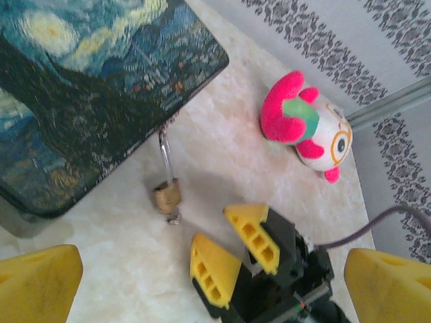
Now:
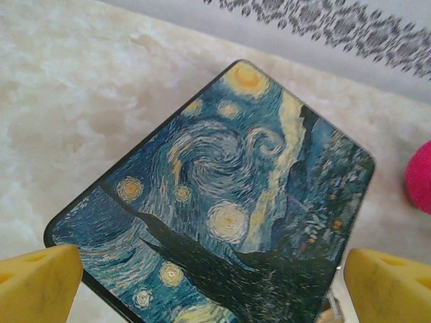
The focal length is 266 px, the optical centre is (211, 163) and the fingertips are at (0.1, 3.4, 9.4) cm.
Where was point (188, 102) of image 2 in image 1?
out of view
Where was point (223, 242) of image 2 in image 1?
[39, 48]
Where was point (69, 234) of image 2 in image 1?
out of view
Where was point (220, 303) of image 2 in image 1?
[15, 96]
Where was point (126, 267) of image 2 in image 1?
out of view
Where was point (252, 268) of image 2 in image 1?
[70, 82]
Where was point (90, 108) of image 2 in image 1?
out of view
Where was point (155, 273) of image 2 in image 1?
out of view
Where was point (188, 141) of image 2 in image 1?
out of view
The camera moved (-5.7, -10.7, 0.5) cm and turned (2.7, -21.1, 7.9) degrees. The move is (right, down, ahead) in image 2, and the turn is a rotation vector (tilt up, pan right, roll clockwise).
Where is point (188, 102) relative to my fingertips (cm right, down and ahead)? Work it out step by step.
Match in image 1: out of view, so can't triangulate
Depth by eye: about 23.3 cm
Right of the camera = (x - centre x) * depth / focal length = (188 - 211) * 23.3 / 266 = -2.0 cm
Down from the camera = (y - centre y) * depth / focal length = (102 - 163) * 23.3 / 266 = -5.3 cm
From the fingertips = (right, down, depth) - fingertips = (-2.0, -5.3, 23.3) - (0.1, 3.4, 9.4) = (-2.1, -8.7, 13.9) cm
If I closed now, would that point be between the fingertips? no
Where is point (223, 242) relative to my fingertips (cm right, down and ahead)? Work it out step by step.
Match in image 1: (39, 48)
Lens distortion: small
Without the rotation = (39, 48) rotated by (-2.7, 21.1, -7.9) degrees = (146, 93)
Parallax in y = 93 - 242 = -149 px
Pixels from centre = 93 - 163 = -70 px
Depth = (focal length * move down - pixels from centre * move ahead) / parallax = (266 * (-10.7) - (-70) * 0.5) / (-149) = (-2846.2 - (-35)) / (-149) = -2811.2 / (-149) = 18.9 cm
Right of the camera = (x - centre x) * depth / focal length = (223 - 211) * 18.9 / 266 = 0.9 cm
Down from the camera = (y - centre y) * depth / focal length = (242 - 163) * 18.9 / 266 = 5.6 cm
From the fingertips = (right, down, depth) - fingertips = (0.9, 5.6, 18.9) - (0.1, 3.4, 9.4) = (0.8, 2.2, 9.5) cm
If I closed now, would that point be between the fingertips? no
